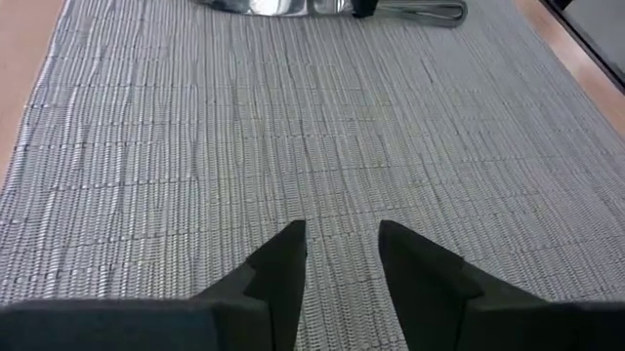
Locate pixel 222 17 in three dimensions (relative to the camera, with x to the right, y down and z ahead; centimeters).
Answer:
(-5.8, -10.0, 19.5)

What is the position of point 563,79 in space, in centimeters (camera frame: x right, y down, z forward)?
(19.7, -7.9, 24.8)

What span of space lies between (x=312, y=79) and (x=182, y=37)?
0.254 feet

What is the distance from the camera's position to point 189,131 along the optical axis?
0.497 ft

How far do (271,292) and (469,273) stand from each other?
0.139 feet

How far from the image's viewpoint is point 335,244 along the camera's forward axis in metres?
0.14

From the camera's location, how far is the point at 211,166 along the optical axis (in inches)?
5.70

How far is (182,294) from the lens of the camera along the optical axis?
11.5cm

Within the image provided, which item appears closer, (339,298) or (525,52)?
(339,298)

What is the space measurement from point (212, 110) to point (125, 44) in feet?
0.20

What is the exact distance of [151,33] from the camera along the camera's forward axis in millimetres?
174

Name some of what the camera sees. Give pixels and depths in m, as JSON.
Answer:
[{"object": "mat", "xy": [292, 127], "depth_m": 0.166}]

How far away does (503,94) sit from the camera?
21.8 cm

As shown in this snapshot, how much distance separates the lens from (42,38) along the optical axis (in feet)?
0.51

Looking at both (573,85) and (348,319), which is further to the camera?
(573,85)

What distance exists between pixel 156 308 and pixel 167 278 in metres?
0.09

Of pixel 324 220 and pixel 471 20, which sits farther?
pixel 471 20

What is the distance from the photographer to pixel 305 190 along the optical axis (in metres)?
0.14
